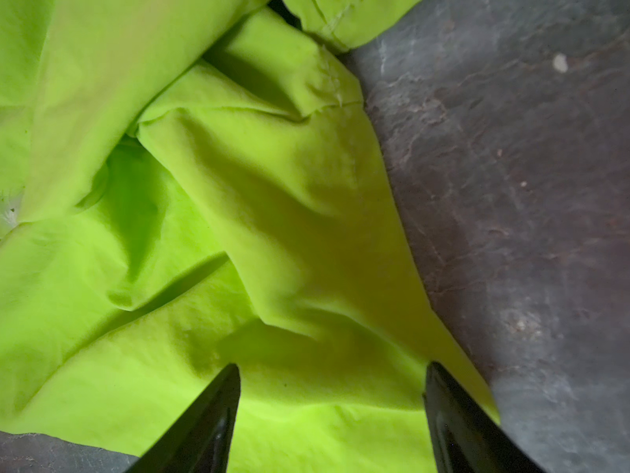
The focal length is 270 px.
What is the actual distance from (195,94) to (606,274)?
0.541 ft

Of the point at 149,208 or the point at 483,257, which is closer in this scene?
the point at 483,257

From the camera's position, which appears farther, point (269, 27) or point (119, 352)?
point (119, 352)

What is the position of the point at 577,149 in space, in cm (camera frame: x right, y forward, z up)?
(9.5, 9.0, 2.9)

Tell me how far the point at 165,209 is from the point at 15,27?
0.413 ft

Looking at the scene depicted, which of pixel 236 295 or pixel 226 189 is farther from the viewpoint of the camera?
pixel 236 295

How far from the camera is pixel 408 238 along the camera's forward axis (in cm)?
11.7

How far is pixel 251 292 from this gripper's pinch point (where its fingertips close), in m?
0.044

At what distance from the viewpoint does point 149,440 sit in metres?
0.183

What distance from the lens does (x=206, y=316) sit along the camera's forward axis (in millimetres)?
138

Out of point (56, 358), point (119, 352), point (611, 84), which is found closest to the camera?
point (611, 84)

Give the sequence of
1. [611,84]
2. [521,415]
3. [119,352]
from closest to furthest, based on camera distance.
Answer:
[611,84]
[521,415]
[119,352]

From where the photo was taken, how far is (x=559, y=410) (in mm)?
105

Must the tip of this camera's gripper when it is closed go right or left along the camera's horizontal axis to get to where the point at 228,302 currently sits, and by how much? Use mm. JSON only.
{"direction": "left", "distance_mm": 47}

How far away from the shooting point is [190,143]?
0.105 metres

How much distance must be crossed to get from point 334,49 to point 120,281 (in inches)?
6.38

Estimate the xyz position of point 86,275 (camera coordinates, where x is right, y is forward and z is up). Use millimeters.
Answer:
(-139, 171, -22)

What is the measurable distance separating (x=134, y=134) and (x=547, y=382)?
0.196 meters

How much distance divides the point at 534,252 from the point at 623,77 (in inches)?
2.41

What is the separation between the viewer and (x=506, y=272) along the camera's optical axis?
0.104m

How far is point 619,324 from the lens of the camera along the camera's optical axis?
0.305ft

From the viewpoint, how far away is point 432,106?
105 mm

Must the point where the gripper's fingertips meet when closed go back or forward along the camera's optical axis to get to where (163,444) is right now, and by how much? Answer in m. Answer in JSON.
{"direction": "back", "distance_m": 0.030}

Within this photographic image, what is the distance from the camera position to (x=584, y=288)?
0.312 feet

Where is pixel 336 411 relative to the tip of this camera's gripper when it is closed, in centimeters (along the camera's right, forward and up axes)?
(0.7, 3.5, -3.1)

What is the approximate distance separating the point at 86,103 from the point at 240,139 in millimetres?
61

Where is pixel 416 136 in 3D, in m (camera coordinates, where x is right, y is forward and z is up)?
(0.043, 0.110, 0.040)
